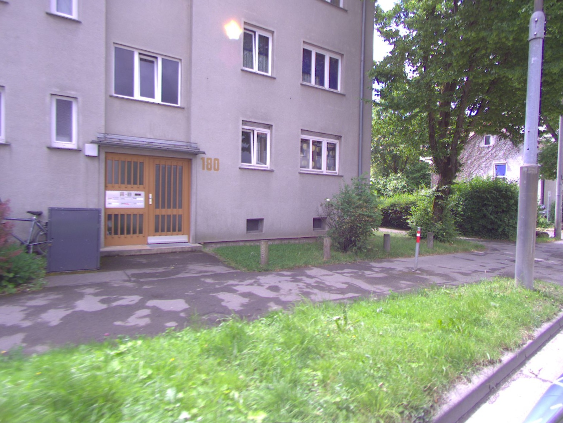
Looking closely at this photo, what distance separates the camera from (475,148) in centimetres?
3343

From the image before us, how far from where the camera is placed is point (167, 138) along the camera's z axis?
8.66 meters

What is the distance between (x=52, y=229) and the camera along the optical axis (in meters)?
5.85

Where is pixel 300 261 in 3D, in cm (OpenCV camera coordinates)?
(40, 98, 725)

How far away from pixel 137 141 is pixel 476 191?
45.1 ft

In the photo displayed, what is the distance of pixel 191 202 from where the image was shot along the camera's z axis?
28.9 feet

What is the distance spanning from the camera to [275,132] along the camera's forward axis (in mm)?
10041

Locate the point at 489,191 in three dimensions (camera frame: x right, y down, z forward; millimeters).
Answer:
(8749, -799, 14619)

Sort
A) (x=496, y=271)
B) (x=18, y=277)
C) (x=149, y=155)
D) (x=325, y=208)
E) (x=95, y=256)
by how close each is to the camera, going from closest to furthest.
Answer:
(x=18, y=277)
(x=95, y=256)
(x=496, y=271)
(x=149, y=155)
(x=325, y=208)

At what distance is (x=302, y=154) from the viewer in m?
11.2

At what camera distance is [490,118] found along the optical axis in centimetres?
1370

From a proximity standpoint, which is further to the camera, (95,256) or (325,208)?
(325,208)

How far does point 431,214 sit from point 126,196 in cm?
964

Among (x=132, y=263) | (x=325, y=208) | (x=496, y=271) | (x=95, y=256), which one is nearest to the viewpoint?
(x=95, y=256)

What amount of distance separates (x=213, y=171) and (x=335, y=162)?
4575 mm

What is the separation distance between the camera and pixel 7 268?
4986 mm

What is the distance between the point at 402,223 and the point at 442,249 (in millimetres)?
8210

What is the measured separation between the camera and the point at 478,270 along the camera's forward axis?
7.25 m

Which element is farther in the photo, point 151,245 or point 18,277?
point 151,245

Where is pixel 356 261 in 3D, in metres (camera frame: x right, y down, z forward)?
(1.68, 1.07, 7.81)

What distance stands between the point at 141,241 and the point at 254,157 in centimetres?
372

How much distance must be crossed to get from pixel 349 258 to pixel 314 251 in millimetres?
861

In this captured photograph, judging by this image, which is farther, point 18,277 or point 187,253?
point 187,253
